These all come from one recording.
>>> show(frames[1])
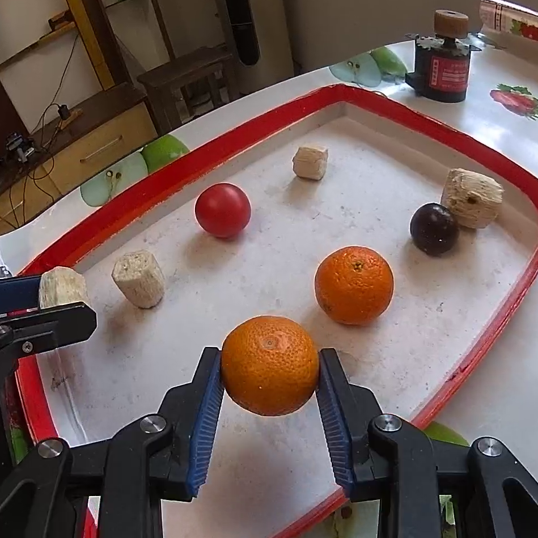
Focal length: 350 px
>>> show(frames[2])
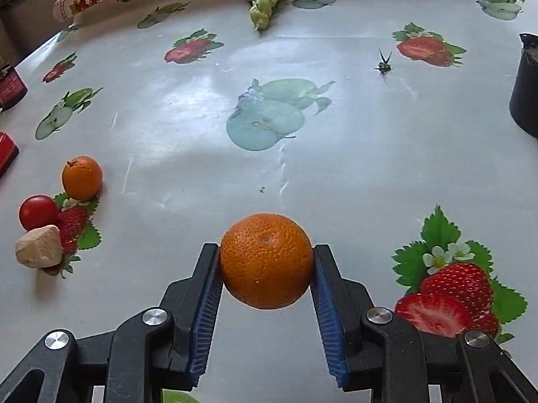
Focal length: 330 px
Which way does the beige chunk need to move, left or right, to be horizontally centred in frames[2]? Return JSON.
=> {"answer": "right"}
